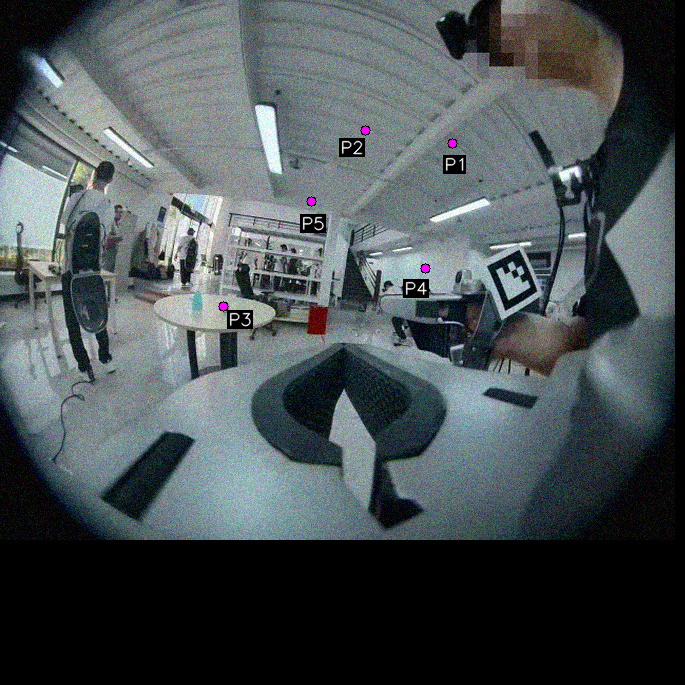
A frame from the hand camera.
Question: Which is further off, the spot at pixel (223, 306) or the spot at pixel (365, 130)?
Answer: The spot at pixel (365, 130).

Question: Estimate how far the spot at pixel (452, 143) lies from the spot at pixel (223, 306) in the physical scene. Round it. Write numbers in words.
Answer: Nine feet.

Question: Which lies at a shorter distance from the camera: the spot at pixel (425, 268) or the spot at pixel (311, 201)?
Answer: The spot at pixel (311, 201).

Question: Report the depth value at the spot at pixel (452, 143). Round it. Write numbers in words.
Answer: Four feet.

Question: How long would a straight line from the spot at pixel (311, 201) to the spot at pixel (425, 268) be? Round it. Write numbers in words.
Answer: Fifteen feet.

